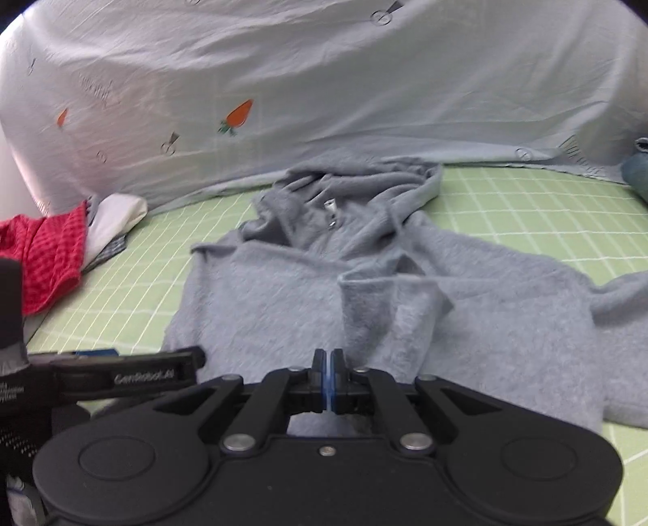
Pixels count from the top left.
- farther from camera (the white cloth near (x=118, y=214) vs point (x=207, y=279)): The white cloth near (x=118, y=214).
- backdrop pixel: (x=324, y=81)
